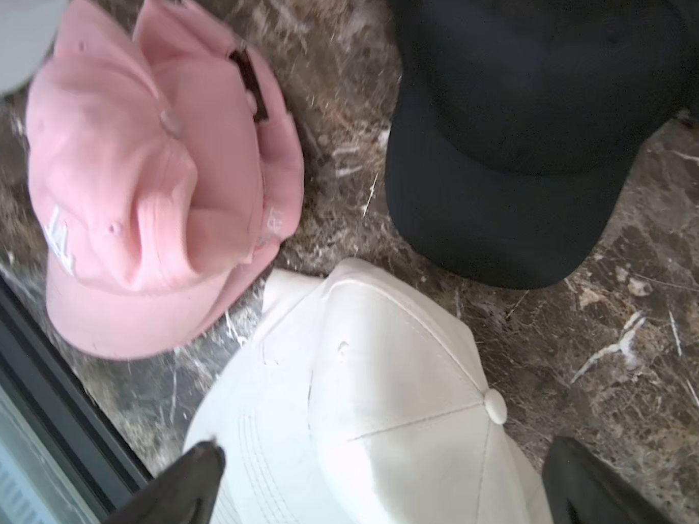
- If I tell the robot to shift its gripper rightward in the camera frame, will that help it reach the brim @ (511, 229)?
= yes
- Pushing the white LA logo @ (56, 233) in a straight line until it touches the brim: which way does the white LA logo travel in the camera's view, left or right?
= right
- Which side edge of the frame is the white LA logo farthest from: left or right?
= right
